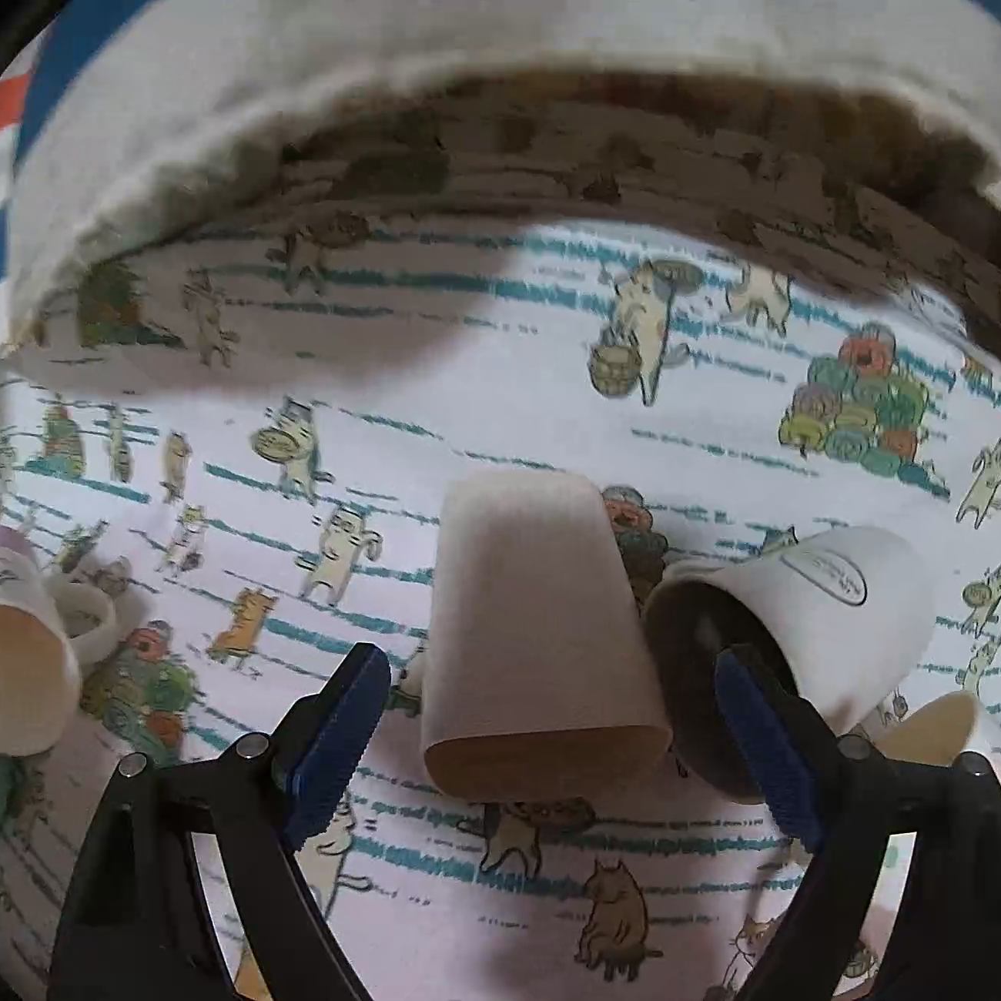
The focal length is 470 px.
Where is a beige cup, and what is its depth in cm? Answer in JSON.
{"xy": [538, 690], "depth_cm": 10.9}
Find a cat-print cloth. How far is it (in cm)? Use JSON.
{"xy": [235, 429], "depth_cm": 19.7}
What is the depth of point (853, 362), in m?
0.15
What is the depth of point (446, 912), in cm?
11.1
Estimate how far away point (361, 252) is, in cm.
14.7
